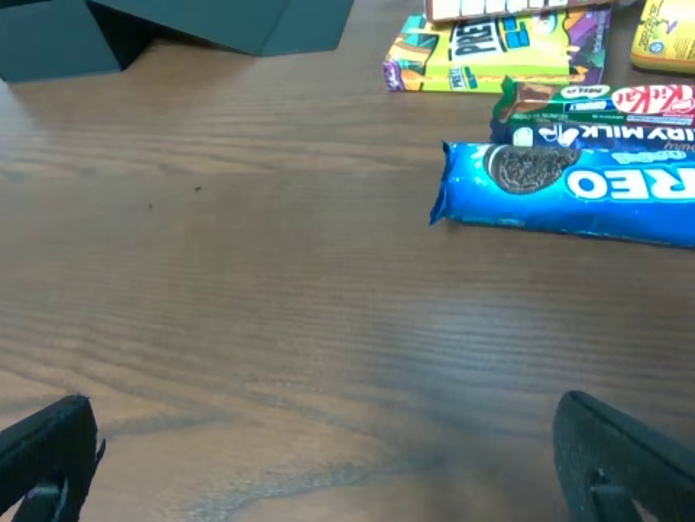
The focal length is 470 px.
1. left or right of the jaws: the blue cookie packet at (676, 197)
Options: right | left
right
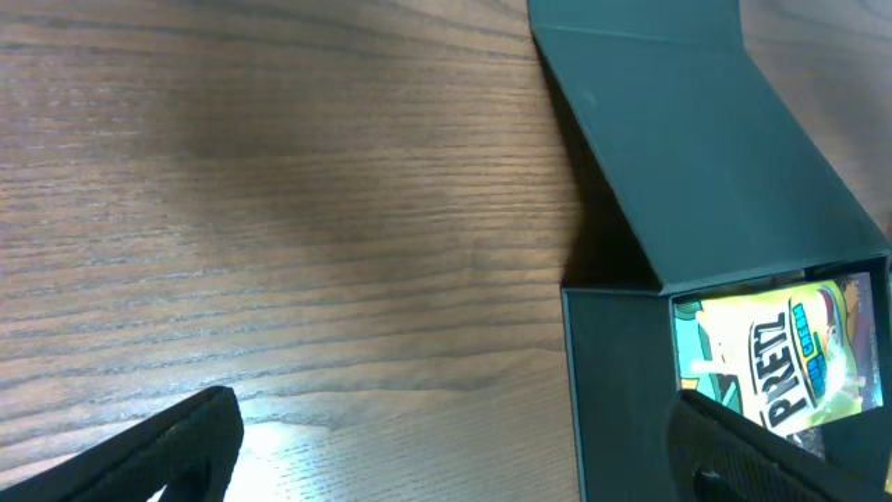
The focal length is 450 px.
2. left or right of the jaws: the box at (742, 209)
Options: right | left
right
